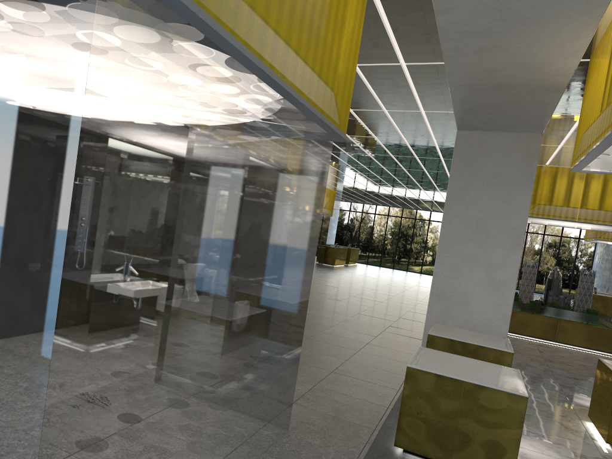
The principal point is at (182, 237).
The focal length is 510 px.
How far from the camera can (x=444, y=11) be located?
19.1 feet

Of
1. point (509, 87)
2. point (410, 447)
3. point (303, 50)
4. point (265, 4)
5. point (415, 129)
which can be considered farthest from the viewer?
point (415, 129)

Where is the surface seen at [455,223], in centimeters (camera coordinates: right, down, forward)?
(619, -30, 1154)

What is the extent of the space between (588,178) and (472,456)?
15.1 metres

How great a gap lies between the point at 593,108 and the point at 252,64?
5.73m

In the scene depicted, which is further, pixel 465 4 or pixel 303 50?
pixel 465 4

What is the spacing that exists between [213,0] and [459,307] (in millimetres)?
10609

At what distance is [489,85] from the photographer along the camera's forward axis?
8174 mm

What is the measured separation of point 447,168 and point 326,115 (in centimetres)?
1756

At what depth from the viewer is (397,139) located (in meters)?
16.3

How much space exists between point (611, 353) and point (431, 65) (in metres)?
14.0

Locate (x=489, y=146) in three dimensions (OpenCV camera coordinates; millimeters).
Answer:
(6781, -2010, 11250)

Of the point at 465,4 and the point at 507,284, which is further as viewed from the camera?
the point at 507,284

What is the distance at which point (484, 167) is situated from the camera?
444 inches

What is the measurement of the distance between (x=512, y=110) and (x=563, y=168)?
9.99 m

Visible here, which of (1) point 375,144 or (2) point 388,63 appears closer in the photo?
(2) point 388,63

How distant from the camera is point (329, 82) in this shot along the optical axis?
5.65 meters

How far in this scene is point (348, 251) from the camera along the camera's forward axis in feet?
148

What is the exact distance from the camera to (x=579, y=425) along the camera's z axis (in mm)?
8721

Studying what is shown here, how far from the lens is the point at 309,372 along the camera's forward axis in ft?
31.5

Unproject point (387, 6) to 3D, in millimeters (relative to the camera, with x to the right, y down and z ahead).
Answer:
(2884, -3220, 7128)

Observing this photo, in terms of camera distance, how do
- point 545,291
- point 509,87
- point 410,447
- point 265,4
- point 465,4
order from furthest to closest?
point 545,291
point 509,87
point 410,447
point 465,4
point 265,4

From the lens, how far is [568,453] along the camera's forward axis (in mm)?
7339
